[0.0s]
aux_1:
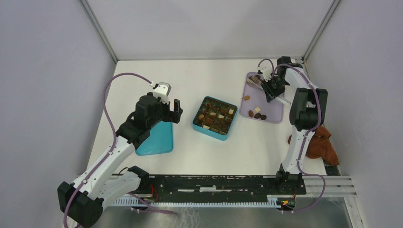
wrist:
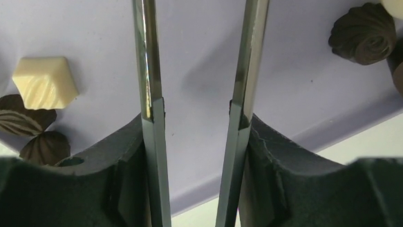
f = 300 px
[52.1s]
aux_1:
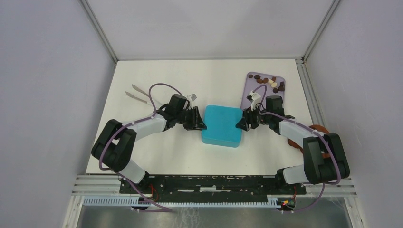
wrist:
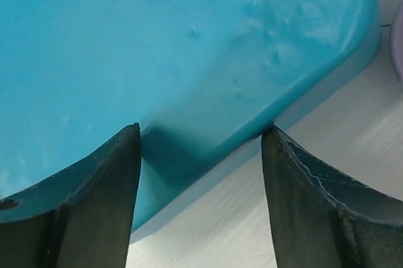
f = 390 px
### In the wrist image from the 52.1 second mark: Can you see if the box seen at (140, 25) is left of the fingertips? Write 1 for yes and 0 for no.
1

